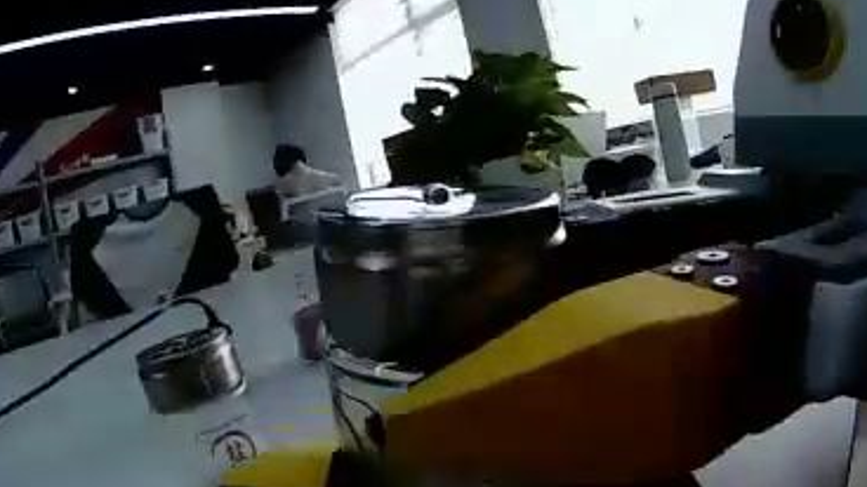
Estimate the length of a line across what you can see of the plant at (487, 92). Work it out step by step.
Physical span ≈ 22.7 cm
Endpoints: (487, 52), (487, 161)
Span in pixels = 161 - 52 = 109 px
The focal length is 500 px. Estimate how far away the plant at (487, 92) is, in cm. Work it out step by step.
Depth = focal length * physical span / span in pixels = 500 * 22.7 / 109 = 104.1 cm
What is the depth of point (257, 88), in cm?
512.2
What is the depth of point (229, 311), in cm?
70.2
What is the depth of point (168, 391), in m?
0.16
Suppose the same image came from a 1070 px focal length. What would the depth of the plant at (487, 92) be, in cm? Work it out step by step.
Depth = focal length * physical span / span in pixels = 1070 * 22.7 / 109 = 222.8 cm
